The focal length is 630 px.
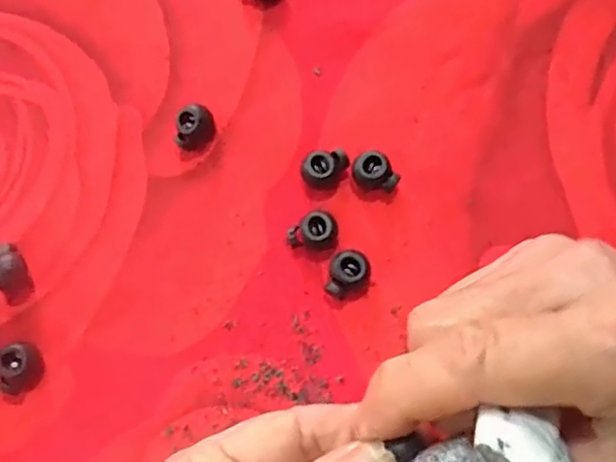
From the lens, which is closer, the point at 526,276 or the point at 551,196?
the point at 526,276

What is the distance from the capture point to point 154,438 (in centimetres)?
23.8

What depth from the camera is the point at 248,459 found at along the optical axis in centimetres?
19.2

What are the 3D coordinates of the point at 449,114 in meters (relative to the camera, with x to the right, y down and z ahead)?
(0.059, -0.049, 0.263)

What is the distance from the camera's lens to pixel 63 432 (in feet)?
0.786

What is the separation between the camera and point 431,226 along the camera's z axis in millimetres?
252

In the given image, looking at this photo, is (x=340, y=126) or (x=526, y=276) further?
(x=340, y=126)

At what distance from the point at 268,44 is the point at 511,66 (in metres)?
0.105

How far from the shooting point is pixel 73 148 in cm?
27.1

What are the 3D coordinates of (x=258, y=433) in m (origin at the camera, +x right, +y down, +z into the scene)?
(-0.015, 0.063, 0.196)

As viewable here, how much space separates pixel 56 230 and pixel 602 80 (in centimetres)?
23.7

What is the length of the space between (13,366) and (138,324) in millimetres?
48

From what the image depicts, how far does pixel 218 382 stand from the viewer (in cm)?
24.4

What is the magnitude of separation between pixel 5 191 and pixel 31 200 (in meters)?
0.012

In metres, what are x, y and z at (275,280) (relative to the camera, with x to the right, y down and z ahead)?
(-0.013, 0.020, 0.252)

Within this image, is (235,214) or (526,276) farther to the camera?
(235,214)

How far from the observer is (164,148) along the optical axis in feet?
0.879

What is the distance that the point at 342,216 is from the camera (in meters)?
0.253

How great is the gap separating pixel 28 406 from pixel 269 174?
0.130m

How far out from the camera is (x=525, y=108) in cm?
26.3

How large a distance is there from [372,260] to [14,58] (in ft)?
0.601
